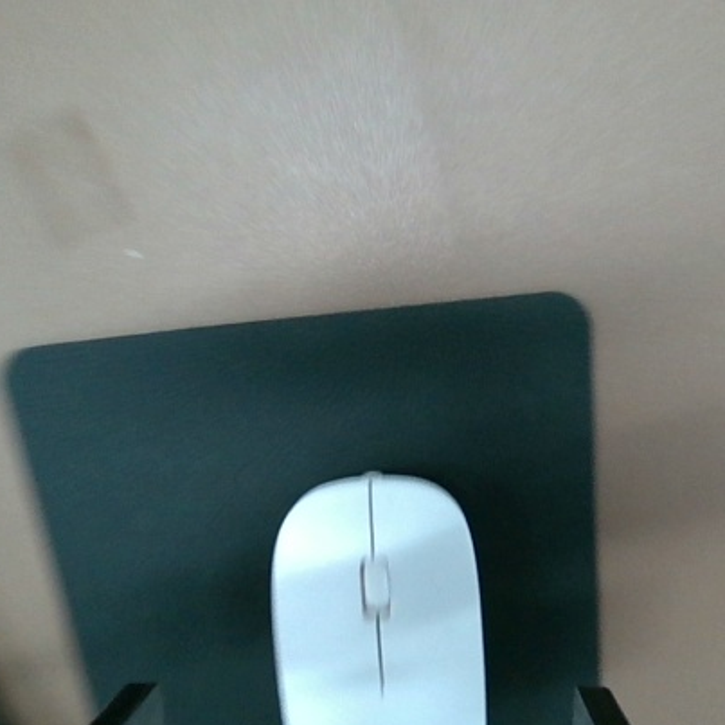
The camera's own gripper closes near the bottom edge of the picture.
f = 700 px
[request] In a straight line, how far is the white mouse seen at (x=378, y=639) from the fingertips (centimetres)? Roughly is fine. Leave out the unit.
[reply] 3
